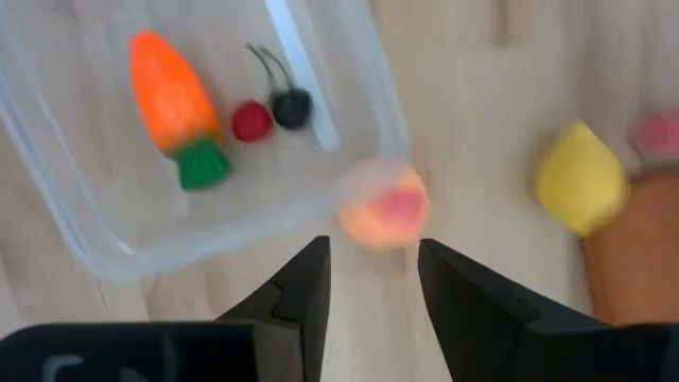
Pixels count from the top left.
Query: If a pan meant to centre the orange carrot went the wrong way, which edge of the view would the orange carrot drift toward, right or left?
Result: Left.
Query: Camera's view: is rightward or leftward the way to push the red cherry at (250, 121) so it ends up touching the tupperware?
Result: Leftward.
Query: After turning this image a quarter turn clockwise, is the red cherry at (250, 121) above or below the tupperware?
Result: Below.
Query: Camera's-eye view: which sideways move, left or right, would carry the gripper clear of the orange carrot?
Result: Right.
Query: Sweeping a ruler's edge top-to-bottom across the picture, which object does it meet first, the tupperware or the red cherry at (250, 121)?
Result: The red cherry.
